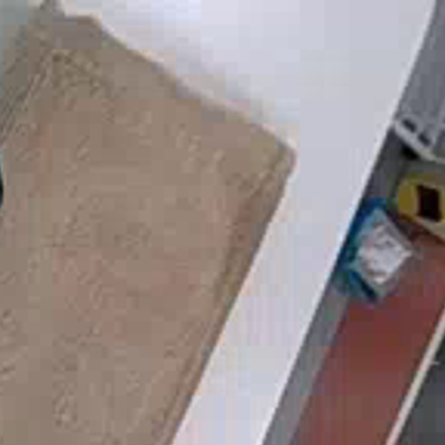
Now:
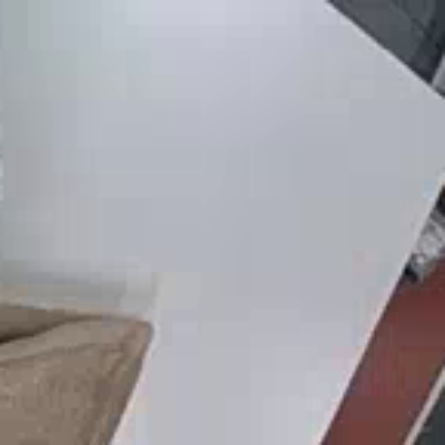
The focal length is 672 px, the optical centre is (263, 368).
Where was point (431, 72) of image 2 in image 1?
hidden
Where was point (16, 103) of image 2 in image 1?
out of view
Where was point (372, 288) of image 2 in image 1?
[349, 156]
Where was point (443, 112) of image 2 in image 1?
out of view
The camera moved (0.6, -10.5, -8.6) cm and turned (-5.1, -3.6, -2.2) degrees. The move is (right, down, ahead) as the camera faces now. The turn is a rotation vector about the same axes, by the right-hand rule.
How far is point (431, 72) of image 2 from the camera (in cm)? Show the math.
Match in image 1: hidden, so can't triangulate
Depth by eye ≈ 179.2 cm
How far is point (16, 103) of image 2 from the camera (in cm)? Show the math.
Match in image 1: out of view, so can't triangulate
Depth by eye ≈ 24.2 cm
